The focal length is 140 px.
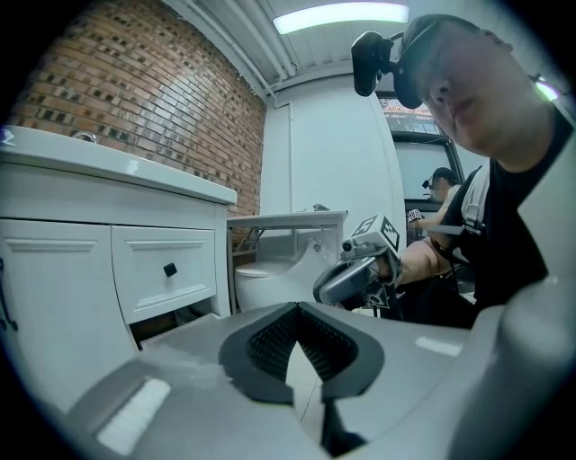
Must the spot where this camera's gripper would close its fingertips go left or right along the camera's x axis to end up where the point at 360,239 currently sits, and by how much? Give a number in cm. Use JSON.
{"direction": "right", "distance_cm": 11.9}

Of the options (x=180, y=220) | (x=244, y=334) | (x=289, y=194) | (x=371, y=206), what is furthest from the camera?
(x=289, y=194)

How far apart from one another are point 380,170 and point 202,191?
1313 mm

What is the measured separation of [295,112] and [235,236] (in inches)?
64.12

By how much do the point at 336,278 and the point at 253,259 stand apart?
1.255 metres

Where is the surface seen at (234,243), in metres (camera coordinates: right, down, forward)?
(-0.444, 0.096, 1.037)

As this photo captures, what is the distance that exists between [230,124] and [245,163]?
1.316 ft

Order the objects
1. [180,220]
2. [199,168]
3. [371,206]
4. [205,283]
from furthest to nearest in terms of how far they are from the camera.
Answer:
[371,206] > [199,168] > [205,283] > [180,220]

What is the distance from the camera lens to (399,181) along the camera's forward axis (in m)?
0.942

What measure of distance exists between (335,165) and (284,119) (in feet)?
3.172

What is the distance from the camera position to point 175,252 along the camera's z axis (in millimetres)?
302

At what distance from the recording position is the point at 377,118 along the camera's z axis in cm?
98.8

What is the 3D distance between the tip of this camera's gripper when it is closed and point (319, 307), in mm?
21

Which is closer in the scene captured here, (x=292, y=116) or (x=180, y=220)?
(x=180, y=220)

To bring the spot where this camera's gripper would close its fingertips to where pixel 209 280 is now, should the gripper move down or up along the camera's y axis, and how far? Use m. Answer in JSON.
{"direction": "down", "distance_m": 0.108}

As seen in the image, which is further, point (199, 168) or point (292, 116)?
point (292, 116)

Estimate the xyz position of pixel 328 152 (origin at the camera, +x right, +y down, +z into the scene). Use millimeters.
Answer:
(382, -788, 1199)

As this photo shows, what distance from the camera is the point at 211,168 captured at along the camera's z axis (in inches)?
34.48

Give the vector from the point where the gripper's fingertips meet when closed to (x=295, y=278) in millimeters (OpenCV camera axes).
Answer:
(23, 201, 614)

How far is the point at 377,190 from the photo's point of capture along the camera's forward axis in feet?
3.357

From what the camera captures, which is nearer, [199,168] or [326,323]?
[326,323]

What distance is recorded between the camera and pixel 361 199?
1082 millimetres

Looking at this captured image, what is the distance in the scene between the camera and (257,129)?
1.399 meters

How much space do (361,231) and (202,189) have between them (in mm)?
427

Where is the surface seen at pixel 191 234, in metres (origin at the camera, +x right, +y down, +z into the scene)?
(-0.290, 0.006, 0.348)

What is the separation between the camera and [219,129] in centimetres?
89.9

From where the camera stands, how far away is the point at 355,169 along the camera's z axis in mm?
1102
